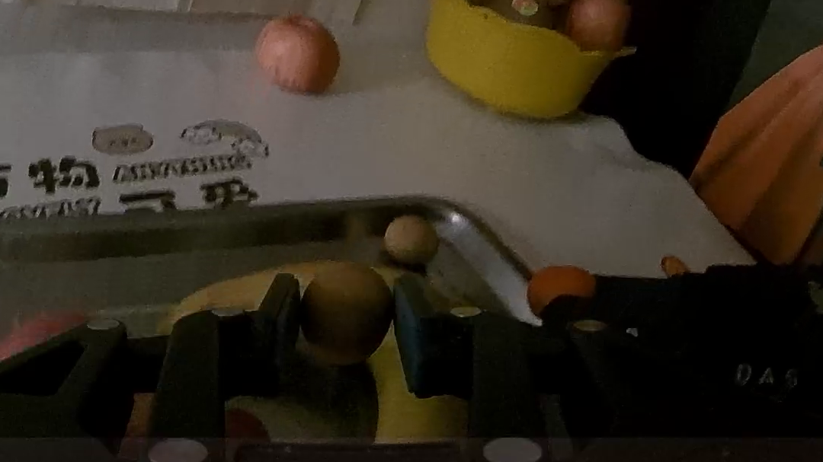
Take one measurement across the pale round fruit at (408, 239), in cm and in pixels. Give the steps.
Physical size ≈ 3.1 cm
Endpoints: (385, 233), (438, 248)
Size in the image = √((438 − 385)² + (248 − 233)²) = 55 px
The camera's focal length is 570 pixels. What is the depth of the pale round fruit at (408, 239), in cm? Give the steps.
Distance from the camera = focal length × physical size ÷ size in the image = 570 × 3.1 ÷ 55 = 32.1 cm
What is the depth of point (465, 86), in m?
0.517
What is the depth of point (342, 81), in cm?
50.0
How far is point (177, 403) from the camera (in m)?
0.072
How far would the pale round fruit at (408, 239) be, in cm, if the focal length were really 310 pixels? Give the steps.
Distance from the camera = focal length × physical size ÷ size in the image = 310 × 3.1 ÷ 55 = 17.5 cm
